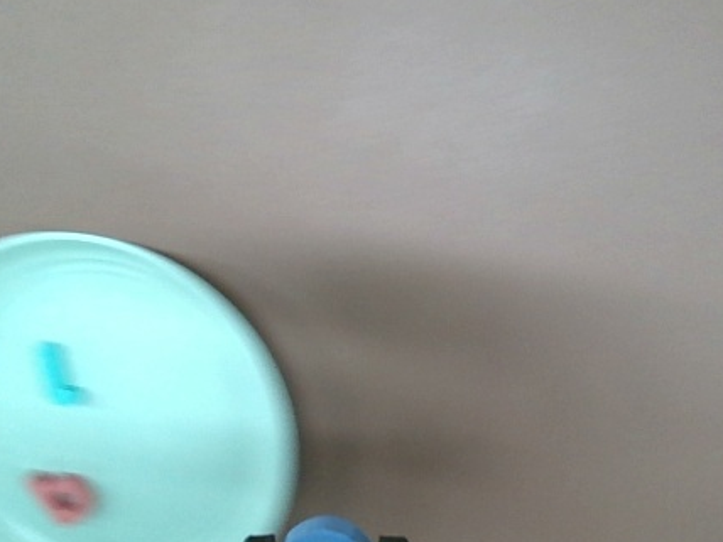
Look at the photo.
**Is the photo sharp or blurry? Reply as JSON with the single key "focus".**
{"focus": "blurry"}

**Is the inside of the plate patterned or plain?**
Plain, with no pattern

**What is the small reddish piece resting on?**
The small reddish piece is on the pale mint-green plate.

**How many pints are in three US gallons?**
24 pints

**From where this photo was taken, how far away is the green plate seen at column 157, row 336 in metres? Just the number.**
0.312

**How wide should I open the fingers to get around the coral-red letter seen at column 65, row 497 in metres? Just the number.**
0.028

